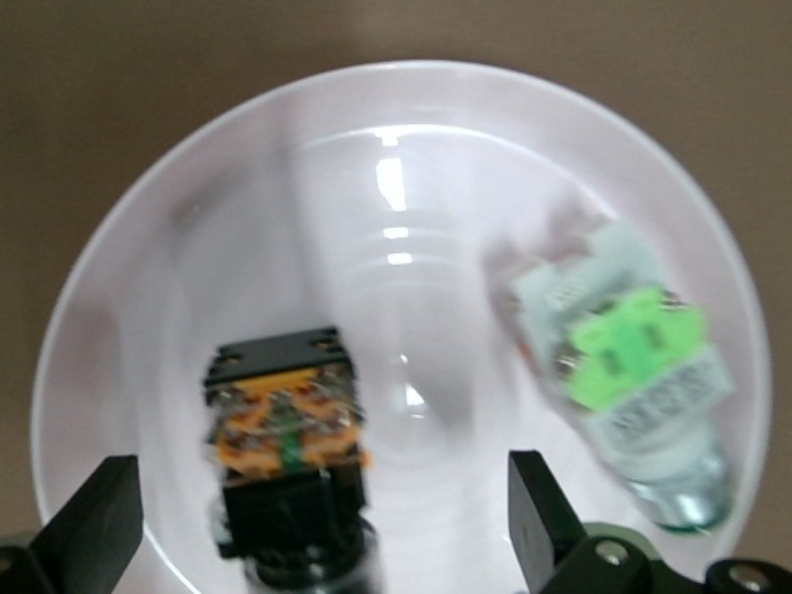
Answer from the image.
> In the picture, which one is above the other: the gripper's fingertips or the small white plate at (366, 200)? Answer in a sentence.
In the picture, the small white plate at (366, 200) is above the gripper's fingertips.
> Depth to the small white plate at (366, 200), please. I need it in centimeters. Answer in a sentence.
The camera is separated from the small white plate at (366, 200) by 15.9 cm.
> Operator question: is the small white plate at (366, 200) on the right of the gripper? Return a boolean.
true
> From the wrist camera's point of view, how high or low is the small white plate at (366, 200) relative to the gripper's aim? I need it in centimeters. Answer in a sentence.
In the wrist camera image, the vertical offset of the small white plate at (366, 200) from the gripper's pointing line is 6.9 cm up.
